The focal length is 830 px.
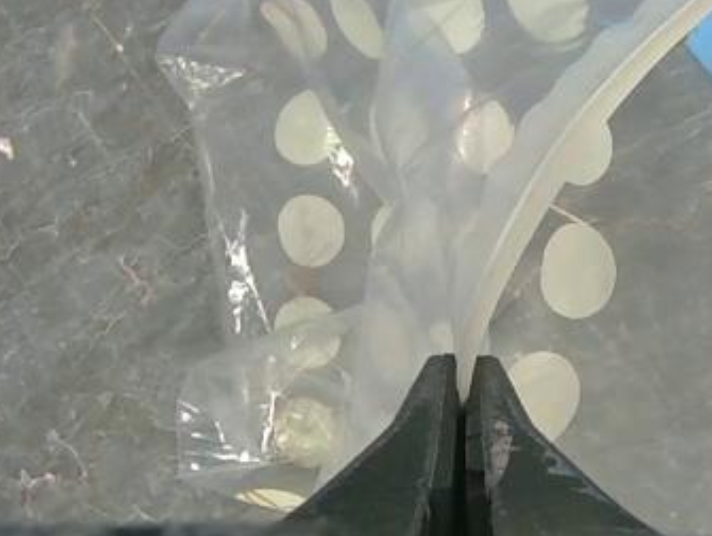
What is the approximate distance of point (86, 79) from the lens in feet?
1.23

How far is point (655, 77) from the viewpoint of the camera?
0.29 meters

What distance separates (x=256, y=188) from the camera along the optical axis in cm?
34.9

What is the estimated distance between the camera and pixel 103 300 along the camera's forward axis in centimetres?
37.8

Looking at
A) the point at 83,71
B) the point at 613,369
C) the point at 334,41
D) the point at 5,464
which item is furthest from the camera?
the point at 5,464

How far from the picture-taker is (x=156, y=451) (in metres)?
0.37

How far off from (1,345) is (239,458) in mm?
124

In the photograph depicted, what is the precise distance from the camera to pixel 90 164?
37.6 centimetres

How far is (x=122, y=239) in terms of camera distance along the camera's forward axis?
0.37 m

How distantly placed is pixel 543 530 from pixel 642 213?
245mm

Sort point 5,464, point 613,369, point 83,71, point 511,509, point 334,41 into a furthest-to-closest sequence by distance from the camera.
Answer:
point 5,464, point 83,71, point 334,41, point 613,369, point 511,509

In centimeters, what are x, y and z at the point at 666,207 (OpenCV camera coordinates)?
(11.5, -2.3, 29.5)

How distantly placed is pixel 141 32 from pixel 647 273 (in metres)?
0.23

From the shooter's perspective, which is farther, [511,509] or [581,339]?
[581,339]

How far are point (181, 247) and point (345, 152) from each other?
8.3cm

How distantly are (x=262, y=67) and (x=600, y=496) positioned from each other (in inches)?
11.32

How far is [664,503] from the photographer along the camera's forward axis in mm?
303

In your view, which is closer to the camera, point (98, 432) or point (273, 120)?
point (273, 120)

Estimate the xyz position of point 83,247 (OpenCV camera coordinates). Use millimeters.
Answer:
(-116, -9, 379)

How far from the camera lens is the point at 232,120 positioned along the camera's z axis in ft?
1.15

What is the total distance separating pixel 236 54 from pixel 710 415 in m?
0.23

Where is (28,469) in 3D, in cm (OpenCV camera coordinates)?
(-14.6, 9.0, 39.7)

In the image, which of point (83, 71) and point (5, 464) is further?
point (5, 464)
